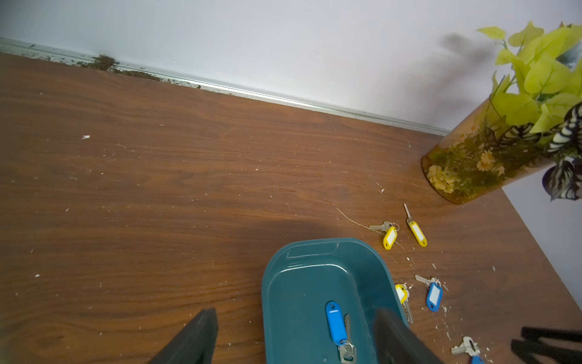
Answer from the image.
With the gripper as reference, the boxed blue key near (336,320) sits to the right.
For the fingertips to be even with the boxed blue key near (336,320), the arm must advance 10.7cm.
